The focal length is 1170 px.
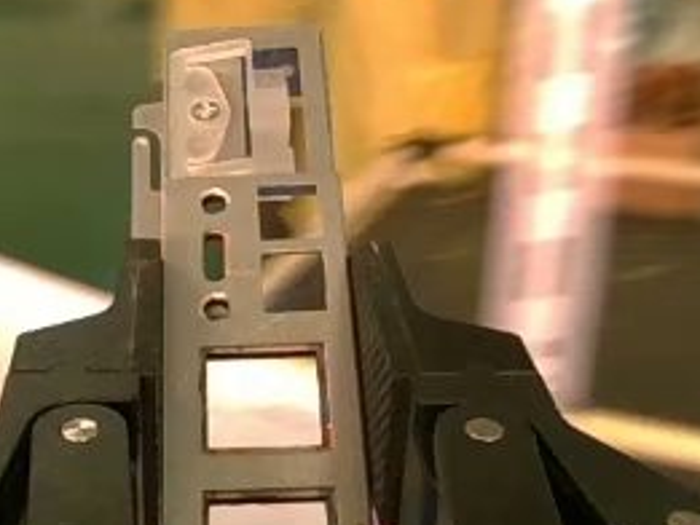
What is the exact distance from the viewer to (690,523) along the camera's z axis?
113 millimetres

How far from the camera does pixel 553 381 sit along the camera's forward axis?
50.0 centimetres

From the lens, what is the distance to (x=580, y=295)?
1.596ft

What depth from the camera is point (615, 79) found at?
45.4 centimetres

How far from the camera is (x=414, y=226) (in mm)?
1530

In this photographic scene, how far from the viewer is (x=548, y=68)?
0.463 m
